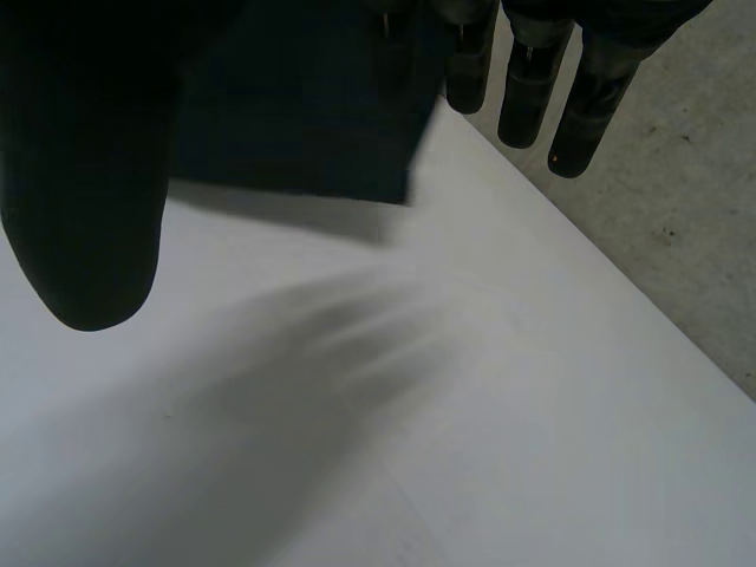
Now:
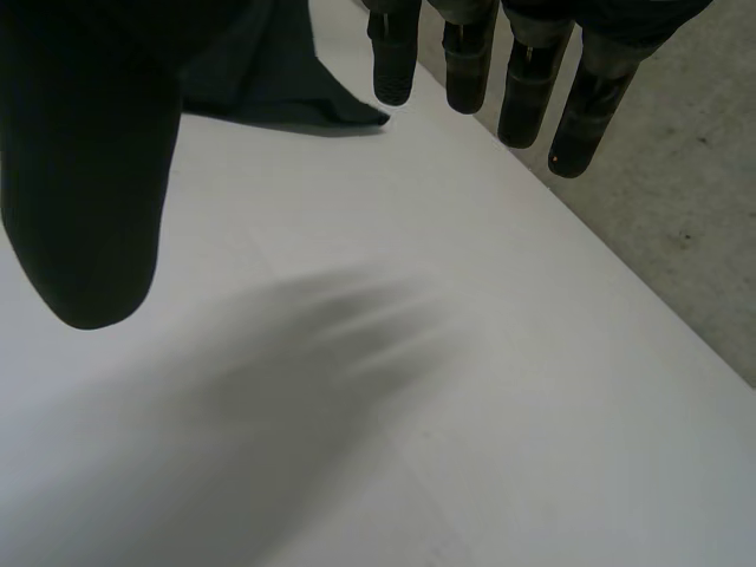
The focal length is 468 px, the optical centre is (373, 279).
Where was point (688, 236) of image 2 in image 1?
[671, 233]
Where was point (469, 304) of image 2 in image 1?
[449, 301]
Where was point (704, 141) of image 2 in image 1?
[687, 138]
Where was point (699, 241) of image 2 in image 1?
[682, 238]
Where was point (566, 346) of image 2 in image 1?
[546, 343]
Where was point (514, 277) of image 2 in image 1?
[496, 274]
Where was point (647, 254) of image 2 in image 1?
[632, 251]
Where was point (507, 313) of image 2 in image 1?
[487, 311]
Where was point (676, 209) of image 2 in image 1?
[659, 206]
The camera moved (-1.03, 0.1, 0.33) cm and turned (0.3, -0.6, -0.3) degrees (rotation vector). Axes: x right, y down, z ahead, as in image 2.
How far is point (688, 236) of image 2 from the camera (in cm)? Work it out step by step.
In image 1: (671, 233)
Lens distortion: small
Without the rotation = (671, 233) rotated by (-0.3, 0.6, 0.3) degrees = (678, 237)
Disparity in x = 678 - 688 = -10 px
Pixels from centre = 678 - 373 = 305 px
Depth = (focal length * move right - pixels from centre * move ahead) / disparity = (468 * (-1.03) - 305 * 0.33) / (-10) = (-482.04 - 100.65) / (-10) = -582.69 / (-10) = 58.3 cm
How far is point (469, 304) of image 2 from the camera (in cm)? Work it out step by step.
In image 1: (449, 301)
Lens distortion: small
Without the rotation = (449, 301) rotated by (-0.3, 0.6, 0.3) degrees = (454, 304)
Disparity in x = 454 - 469 = -15 px
Pixels from centre = 454 - 373 = 81 px
Depth = (focal length * move right - pixels from centre * move ahead) / disparity = (468 * (-1.03) - 81 * 0.33) / (-15) = (-482.04 - 26.73) / (-15) = -508.77 / (-15) = 33.9 cm
